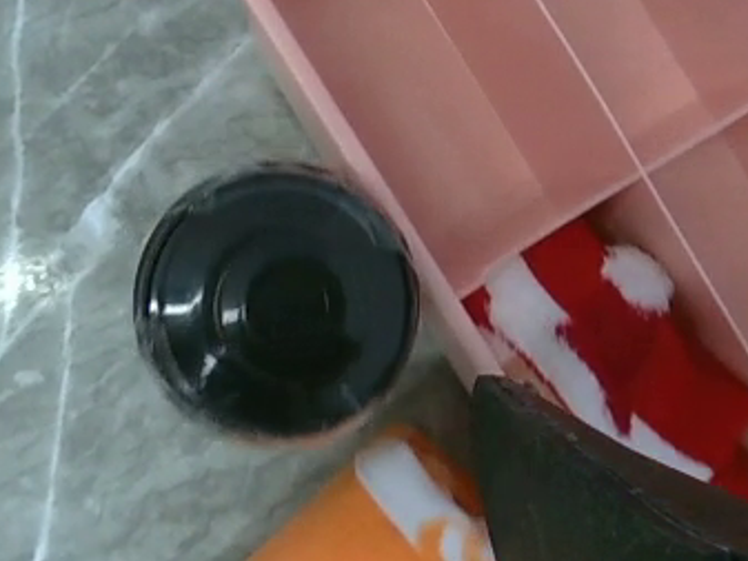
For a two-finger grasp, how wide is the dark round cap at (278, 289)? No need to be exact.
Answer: 0.06 metres
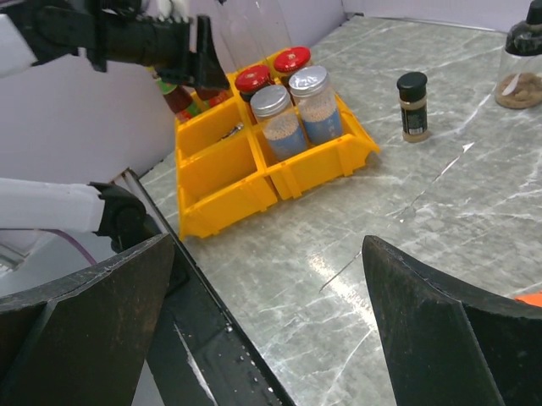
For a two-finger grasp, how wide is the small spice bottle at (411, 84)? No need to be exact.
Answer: 0.04 metres
